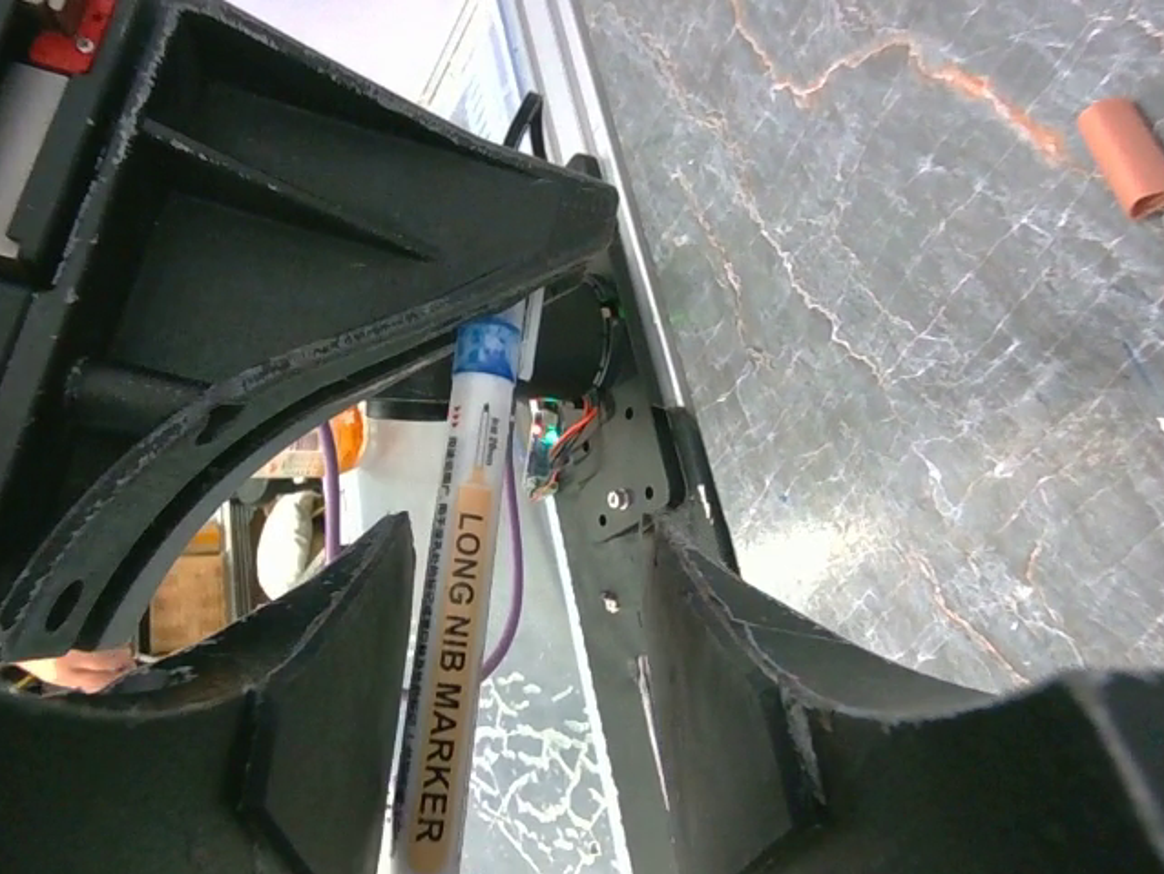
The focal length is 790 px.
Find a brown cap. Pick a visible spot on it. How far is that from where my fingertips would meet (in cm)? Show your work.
Where the fingertips would meet: at (525, 529), depth ≈ 15.0 cm
Brown cap: at (1143, 177), depth ≈ 19.3 cm
Ahead = object depth - fingertip depth = 19.3 - 15.0 = 4.3 cm
Right of the fingertips ≈ 15.2 cm
Down from the fingertips ≈ -8.2 cm
Distance = √(ahead² + right² + down²) = √(4.3² + 15.2² + (-8.2)²) = 17.8 cm
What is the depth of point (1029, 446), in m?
0.225
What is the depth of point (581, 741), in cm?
42.1
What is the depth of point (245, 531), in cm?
354.7
